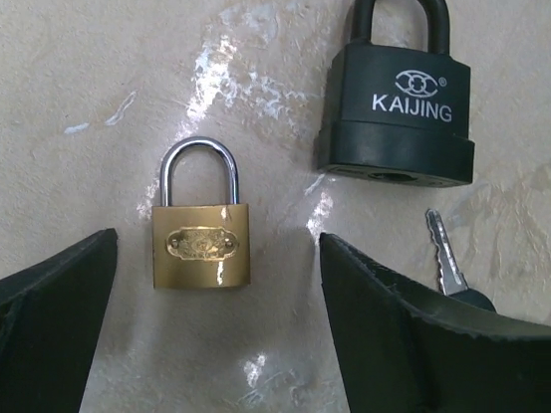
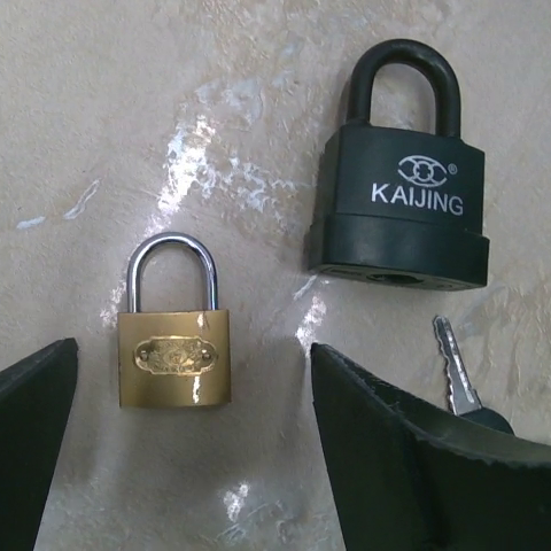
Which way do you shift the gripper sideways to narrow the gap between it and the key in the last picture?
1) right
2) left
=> 1
